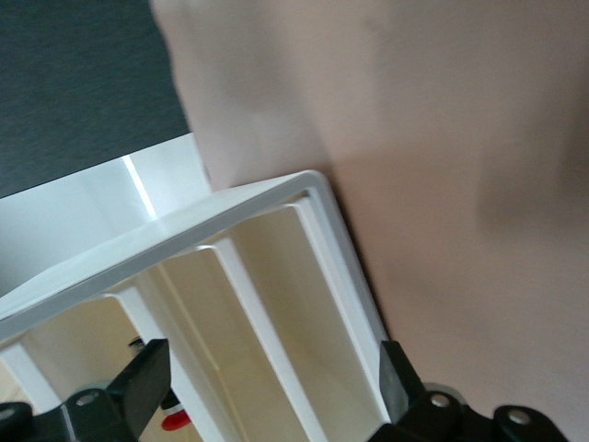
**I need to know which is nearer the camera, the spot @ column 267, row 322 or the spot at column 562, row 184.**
The spot at column 562, row 184

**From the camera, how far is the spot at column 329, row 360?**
17.4 in

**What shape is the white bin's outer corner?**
Rounded

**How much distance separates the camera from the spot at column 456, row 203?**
6.9 in

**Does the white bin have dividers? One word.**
Yes

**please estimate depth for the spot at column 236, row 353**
23.1 in

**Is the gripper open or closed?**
Open

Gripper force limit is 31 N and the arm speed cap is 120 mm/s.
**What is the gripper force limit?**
The gripper force limit is 31 N.

